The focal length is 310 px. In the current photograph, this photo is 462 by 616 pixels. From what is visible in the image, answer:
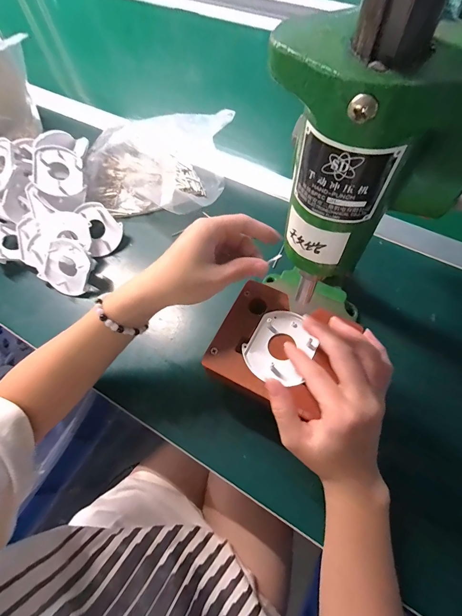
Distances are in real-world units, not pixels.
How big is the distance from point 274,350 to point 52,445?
0.469 m

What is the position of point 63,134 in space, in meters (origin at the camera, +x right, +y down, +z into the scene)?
(-0.244, -0.253, 0.447)

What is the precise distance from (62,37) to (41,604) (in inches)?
68.72

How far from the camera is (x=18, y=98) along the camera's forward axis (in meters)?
0.463

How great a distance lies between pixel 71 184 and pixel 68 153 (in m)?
0.043

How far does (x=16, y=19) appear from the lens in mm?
1089

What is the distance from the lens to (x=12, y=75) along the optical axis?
42.8 centimetres

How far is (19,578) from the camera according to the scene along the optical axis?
0.254 m

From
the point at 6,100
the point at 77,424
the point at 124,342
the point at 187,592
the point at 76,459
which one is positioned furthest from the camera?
the point at 76,459

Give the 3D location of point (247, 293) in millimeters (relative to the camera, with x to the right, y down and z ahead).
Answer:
(16, -14, 302)

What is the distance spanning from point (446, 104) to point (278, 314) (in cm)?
21.6

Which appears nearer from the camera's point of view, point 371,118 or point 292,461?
point 371,118

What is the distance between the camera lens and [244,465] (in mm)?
306

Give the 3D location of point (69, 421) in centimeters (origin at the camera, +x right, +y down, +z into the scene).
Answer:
(-28.4, 20.0, 54.0)

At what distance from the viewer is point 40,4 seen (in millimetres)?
1101

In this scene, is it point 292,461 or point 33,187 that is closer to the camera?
point 292,461

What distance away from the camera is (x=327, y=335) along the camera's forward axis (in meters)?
0.241

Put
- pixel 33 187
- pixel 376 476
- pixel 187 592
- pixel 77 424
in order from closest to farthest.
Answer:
pixel 376 476
pixel 187 592
pixel 33 187
pixel 77 424

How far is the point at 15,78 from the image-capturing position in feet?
1.427

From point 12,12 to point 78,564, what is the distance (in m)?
1.610

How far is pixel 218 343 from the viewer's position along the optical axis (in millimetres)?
284

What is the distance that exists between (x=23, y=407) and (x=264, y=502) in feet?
0.778

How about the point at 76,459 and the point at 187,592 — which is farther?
the point at 76,459
